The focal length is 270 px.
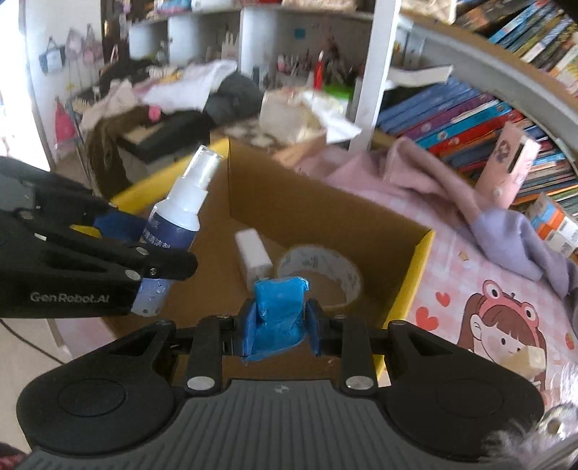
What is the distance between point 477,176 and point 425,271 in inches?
12.25

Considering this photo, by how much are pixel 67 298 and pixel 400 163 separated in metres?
0.47

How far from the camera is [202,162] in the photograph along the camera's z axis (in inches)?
6.24

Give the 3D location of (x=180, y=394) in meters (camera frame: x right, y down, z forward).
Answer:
(-0.023, 0.036, 0.053)

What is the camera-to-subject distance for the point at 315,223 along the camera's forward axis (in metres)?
0.28

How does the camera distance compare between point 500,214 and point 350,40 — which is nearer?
point 500,214

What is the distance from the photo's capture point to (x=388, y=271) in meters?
0.25

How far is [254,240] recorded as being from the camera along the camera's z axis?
0.28m

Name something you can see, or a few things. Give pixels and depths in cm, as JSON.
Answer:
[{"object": "spray bottle", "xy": [181, 217], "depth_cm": 15.8}, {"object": "box", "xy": [421, 268], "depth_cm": 17.7}, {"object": "small white block", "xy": [253, 253], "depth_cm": 27.0}, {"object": "desk", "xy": [470, 289], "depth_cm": 31.2}]

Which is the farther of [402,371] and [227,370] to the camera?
[227,370]

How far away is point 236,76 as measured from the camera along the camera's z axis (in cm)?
56.7

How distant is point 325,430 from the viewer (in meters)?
0.04

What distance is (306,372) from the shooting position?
22.9cm

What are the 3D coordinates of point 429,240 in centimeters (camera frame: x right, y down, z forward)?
(12.3, 0.0, 19.6)

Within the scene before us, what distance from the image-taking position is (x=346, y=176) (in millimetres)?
430

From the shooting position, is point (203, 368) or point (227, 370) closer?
point (203, 368)

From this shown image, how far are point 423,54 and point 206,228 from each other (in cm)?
70.8

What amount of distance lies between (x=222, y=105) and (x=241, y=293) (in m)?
0.47
